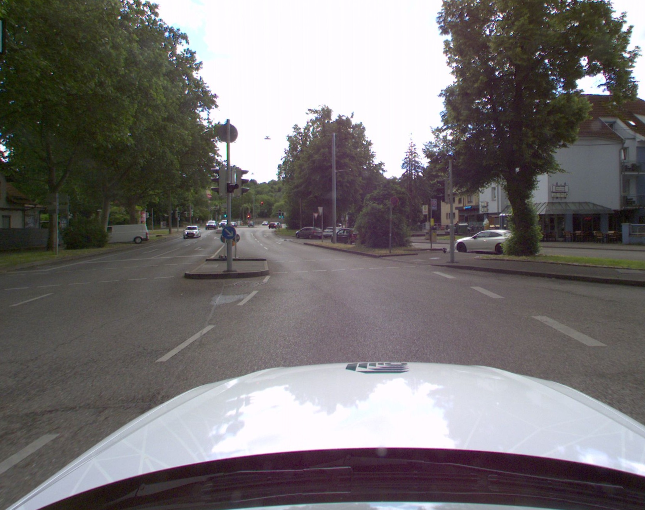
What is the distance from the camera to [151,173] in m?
39.6

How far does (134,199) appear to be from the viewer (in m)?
47.5

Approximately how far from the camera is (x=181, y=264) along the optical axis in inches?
641

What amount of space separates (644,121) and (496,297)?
36.7 metres

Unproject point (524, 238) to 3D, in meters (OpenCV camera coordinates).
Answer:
(8.44, -0.65, 14.62)

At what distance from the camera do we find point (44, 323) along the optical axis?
700 cm

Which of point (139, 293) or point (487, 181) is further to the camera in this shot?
point (487, 181)

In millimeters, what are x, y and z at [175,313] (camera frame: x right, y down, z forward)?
(-2537, 984, 7257)

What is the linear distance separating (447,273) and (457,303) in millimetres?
4737

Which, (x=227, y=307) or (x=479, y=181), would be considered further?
(x=479, y=181)

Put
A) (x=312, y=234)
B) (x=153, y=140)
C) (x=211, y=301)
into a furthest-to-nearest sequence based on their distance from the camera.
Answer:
1. (x=312, y=234)
2. (x=153, y=140)
3. (x=211, y=301)

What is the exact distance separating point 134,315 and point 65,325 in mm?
957

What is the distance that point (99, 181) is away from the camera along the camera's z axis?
112 feet

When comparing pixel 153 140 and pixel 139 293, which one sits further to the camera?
pixel 153 140

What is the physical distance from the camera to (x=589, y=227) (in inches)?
1395

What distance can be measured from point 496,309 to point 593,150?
31.2 meters

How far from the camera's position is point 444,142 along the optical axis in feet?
51.2

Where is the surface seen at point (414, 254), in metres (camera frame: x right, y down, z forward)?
(4.74, -0.07, 18.58)

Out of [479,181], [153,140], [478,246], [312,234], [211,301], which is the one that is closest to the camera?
[211,301]

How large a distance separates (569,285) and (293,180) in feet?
199

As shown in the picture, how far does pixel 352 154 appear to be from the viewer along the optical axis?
175 feet

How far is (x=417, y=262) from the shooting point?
1514 centimetres

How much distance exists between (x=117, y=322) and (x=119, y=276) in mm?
6958
